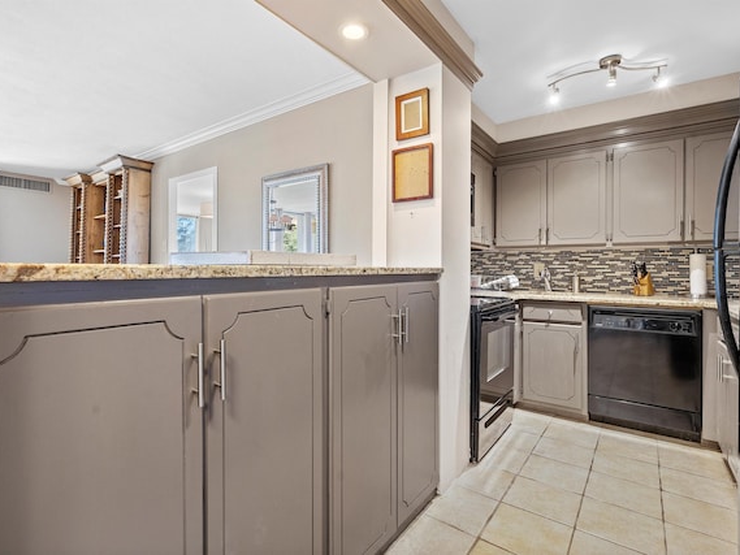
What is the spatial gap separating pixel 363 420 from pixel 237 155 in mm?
2734

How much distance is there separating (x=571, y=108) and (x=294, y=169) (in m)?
2.46

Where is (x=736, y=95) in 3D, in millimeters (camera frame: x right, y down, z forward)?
(2566, -1276, 2784)

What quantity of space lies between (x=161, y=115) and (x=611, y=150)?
380cm

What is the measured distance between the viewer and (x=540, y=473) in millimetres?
2249

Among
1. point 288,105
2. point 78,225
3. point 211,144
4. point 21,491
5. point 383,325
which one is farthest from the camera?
point 78,225

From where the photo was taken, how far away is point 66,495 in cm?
67

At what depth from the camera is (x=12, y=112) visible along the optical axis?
315 centimetres

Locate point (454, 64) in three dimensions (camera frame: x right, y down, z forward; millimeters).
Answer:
(461, -1170, 2122)

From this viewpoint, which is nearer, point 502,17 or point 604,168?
point 502,17

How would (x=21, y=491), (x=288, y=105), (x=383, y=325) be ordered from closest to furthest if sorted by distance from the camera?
(x=21, y=491), (x=383, y=325), (x=288, y=105)

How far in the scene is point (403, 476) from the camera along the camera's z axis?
5.59ft

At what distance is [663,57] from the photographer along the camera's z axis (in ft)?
8.52

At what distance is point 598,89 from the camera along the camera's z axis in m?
3.03

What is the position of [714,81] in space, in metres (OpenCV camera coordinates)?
(2.49, -1.42, 2.87)

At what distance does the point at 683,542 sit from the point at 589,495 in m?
0.39

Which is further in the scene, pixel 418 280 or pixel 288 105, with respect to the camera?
pixel 288 105

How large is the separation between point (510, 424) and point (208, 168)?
3.40 meters

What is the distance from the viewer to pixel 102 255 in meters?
5.01

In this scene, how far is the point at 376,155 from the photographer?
2.24 meters

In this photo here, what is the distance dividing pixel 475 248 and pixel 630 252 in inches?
51.4

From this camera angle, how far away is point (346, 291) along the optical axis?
1.36 metres

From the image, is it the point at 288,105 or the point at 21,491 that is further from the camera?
the point at 288,105
